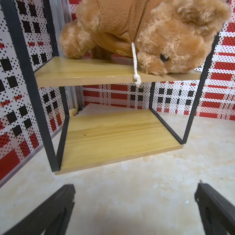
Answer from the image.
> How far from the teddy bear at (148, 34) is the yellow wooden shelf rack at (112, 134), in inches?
9.5 in
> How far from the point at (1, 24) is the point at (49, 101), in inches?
7.8 in
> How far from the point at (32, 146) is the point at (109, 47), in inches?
13.0 in
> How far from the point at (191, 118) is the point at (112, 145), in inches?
7.5 in
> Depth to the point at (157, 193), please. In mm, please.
230 mm
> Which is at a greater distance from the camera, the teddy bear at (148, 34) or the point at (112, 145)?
The point at (112, 145)
